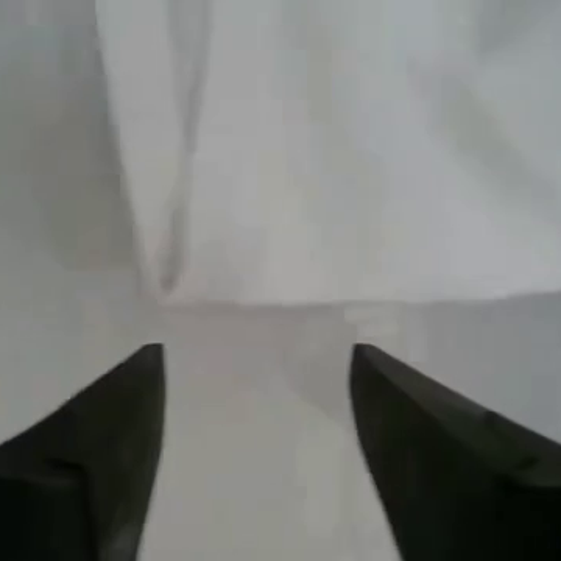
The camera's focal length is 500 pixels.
You're looking through the wrist camera. How would you move to aim straight at the white garment near column 413, row 150?
Options: 5.3 centimetres to the left; 3.9 centimetres up | 5.3 centimetres to the right; 3.9 centimetres down | 5.3 centimetres to the right; 3.9 centimetres up | 5.3 centimetres to the left; 3.9 centimetres down
Answer: 5.3 centimetres to the right; 3.9 centimetres up
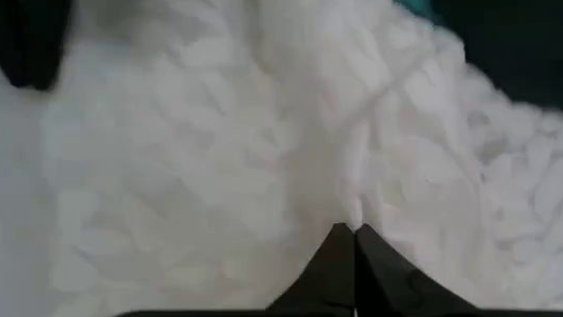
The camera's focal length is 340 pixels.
You're looking through the wrist camera. How would you move to aim straight at the garment near column 560, row 44?
Options: 10.1 centimetres to the left; 6.0 centimetres down | 10.1 centimetres to the right; 6.0 centimetres down | 10.1 centimetres to the right; 6.0 centimetres up | 10.1 centimetres to the left; 6.0 centimetres up
Answer: 10.1 centimetres to the right; 6.0 centimetres up
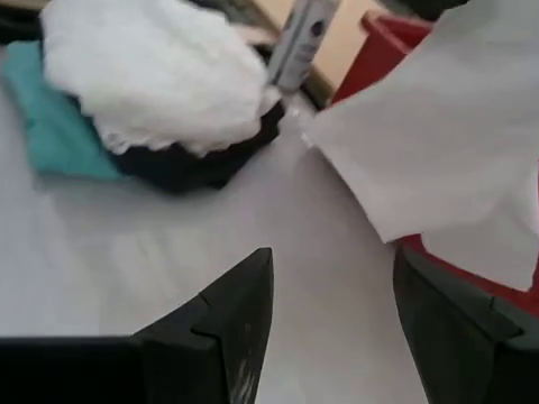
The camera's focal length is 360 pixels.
You're looking through the wrist camera. How would you move to aim straight at the white garment near column 160, row 69?
Options: 15.8 centimetres to the left; 5.5 centimetres up | 15.8 centimetres to the right; 5.5 centimetres down | 15.8 centimetres to the right; 5.5 centimetres up | 15.8 centimetres to the left; 5.5 centimetres down
Answer: 15.8 centimetres to the left; 5.5 centimetres up
